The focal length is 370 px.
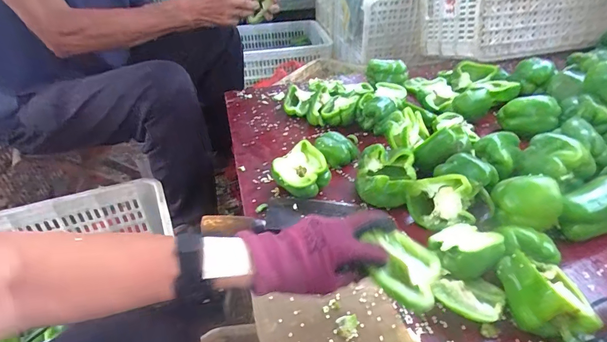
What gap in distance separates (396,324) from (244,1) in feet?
2.097

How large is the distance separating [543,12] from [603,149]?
19.33 inches

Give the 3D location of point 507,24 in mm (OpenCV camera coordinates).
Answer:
(508, -364, 921)

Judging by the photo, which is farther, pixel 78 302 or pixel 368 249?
pixel 368 249

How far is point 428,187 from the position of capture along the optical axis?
0.557 metres

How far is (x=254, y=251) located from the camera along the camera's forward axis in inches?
14.54

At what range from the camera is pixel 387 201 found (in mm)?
604

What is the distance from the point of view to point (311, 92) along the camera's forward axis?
0.847 m

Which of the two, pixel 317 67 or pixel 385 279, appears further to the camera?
pixel 317 67

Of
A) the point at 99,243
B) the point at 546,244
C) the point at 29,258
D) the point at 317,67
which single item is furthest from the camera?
the point at 317,67

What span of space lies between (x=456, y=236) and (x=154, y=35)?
2.039 feet

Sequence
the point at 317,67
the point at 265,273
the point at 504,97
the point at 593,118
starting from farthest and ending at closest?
the point at 317,67, the point at 504,97, the point at 593,118, the point at 265,273

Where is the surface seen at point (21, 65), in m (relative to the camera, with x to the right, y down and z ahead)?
(-0.561, -0.209, 0.737)

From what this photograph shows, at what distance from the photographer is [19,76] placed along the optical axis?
2.436ft

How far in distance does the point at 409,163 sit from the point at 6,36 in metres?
0.801

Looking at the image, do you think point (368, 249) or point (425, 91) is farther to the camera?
point (425, 91)

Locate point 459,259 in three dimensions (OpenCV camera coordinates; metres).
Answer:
(0.204, 0.116, 0.484)

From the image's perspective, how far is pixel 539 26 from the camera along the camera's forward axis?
0.941m

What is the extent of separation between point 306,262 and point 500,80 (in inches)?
27.68

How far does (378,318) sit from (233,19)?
0.624 metres

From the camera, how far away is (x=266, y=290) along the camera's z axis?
0.369 meters

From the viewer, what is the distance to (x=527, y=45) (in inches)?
37.65

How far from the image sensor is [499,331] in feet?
1.481
